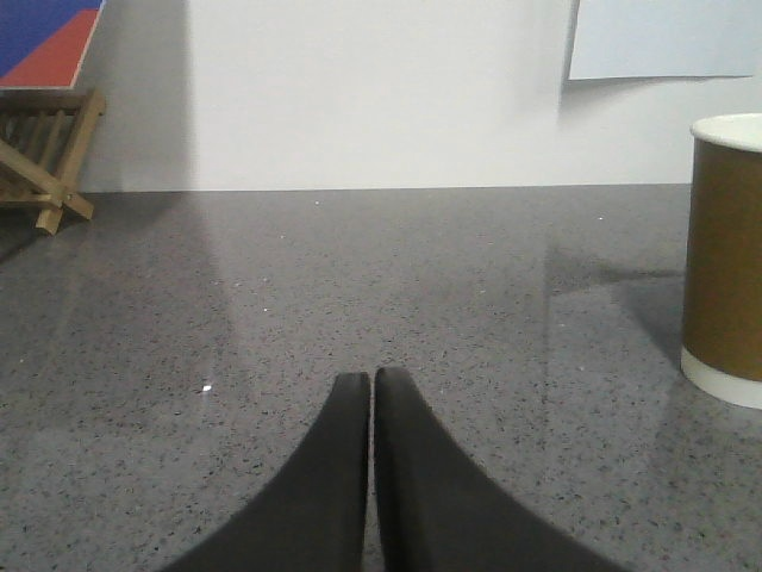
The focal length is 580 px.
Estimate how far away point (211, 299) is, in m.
0.414
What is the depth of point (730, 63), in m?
0.586
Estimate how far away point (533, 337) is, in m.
0.348
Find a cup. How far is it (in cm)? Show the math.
Pixel: (725, 263)
Edge pixels: (720, 116), (720, 399)
Span in the image = 399 - 116 = 283 px
Physical span ≈ 14.2 cm
Depth = focal length * physical span / span in the image = 580 * 14.2 / 283 = 29.1 cm
